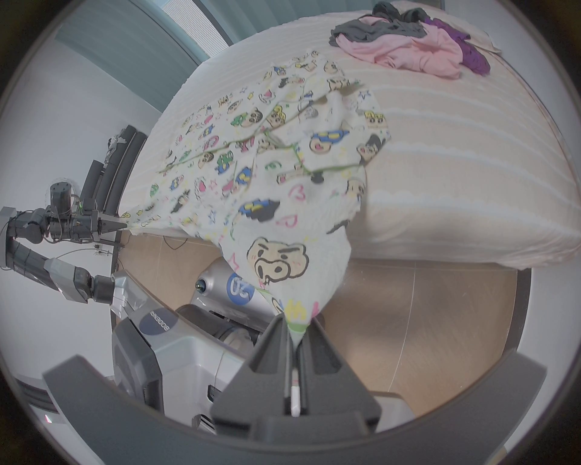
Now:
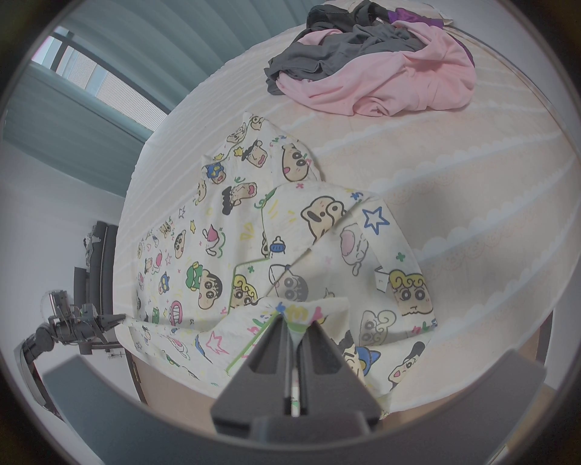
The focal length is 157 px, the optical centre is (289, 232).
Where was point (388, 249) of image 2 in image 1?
[368, 105]
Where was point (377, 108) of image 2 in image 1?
[388, 62]
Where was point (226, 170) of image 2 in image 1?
[286, 71]
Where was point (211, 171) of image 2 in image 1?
[277, 69]
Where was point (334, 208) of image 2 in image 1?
[344, 84]
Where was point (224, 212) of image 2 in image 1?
[280, 86]
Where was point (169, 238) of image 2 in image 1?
[224, 106]
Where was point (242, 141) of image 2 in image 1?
[302, 61]
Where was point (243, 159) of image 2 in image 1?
[300, 67]
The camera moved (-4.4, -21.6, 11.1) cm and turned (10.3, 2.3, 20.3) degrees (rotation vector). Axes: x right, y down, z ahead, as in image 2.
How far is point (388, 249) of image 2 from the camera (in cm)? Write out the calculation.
Same point in image 1: (368, 105)
Lens distortion: too large to triangulate
Depth by eye: about 12.8 cm
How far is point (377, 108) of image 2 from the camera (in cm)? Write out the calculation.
Same point in image 1: (388, 62)
Lens distortion: too large to triangulate
Depth by eye: about 15.7 cm
